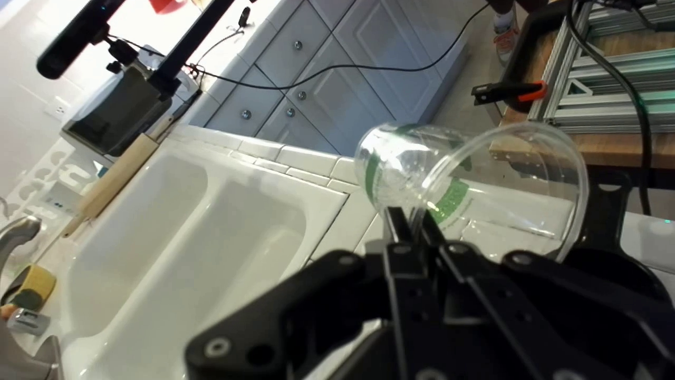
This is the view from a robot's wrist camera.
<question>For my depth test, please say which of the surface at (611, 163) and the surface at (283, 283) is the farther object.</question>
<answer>The surface at (611, 163).</answer>
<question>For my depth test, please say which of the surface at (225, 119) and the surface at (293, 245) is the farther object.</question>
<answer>The surface at (225, 119).</answer>
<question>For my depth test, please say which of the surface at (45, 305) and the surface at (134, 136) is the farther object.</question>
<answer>The surface at (134, 136).</answer>
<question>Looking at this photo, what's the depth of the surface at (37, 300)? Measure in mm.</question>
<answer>870 mm.</answer>
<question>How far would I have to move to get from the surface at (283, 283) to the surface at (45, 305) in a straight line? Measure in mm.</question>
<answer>1036 mm.</answer>
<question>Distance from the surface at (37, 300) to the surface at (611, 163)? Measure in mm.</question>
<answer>1146 mm.</answer>
